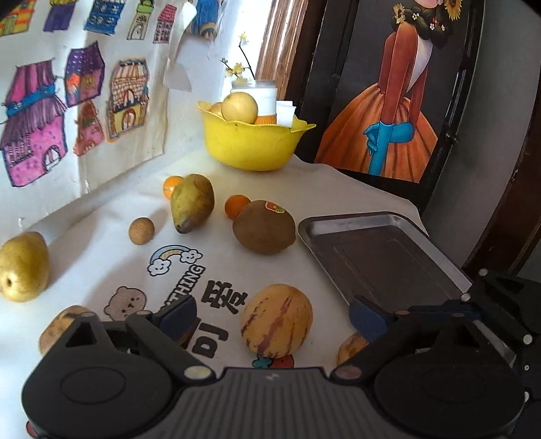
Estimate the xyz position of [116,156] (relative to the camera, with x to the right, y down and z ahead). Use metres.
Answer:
(-0.193, -0.082, 0.276)

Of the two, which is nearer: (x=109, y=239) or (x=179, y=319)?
(x=179, y=319)

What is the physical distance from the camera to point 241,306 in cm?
20.7

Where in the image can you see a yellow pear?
(22, 268)

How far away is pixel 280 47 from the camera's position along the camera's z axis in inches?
18.08

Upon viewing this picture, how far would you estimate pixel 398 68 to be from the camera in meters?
0.718

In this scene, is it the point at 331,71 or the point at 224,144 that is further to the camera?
the point at 331,71

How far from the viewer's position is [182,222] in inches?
10.13

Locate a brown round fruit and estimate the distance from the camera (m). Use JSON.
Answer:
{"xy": [264, 227], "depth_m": 0.251}

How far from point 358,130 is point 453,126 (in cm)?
58.9

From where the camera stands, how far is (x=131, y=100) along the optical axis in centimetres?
26.9

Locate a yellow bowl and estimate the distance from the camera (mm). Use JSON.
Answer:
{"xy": [251, 145], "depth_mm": 397}

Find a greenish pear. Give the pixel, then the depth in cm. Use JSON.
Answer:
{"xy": [193, 202], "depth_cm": 26.2}

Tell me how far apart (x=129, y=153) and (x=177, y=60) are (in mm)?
171

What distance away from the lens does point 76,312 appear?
4.50 inches

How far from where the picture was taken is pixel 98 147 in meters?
0.239

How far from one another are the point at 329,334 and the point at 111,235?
9.41 inches

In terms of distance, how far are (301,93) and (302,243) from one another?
1.868 ft

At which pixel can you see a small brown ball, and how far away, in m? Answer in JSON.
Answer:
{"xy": [141, 231], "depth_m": 0.234}

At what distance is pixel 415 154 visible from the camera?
96.4 centimetres

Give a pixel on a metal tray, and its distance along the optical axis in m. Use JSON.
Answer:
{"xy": [381, 252], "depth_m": 0.313}

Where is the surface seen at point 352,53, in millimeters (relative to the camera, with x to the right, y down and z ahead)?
(253, -529, 657)

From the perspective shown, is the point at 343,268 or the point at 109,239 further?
the point at 343,268
